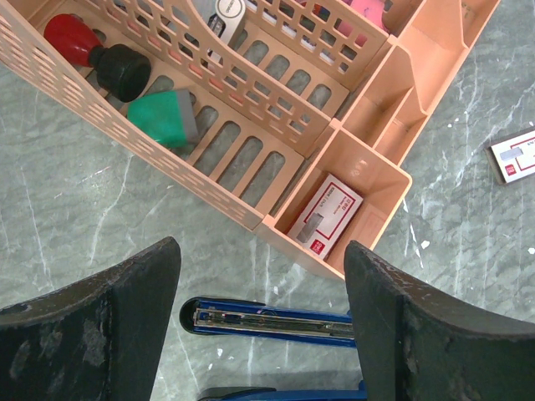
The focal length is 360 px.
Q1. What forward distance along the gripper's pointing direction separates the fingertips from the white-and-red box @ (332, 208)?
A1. ~110 mm.

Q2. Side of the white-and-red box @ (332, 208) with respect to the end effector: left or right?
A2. Right.

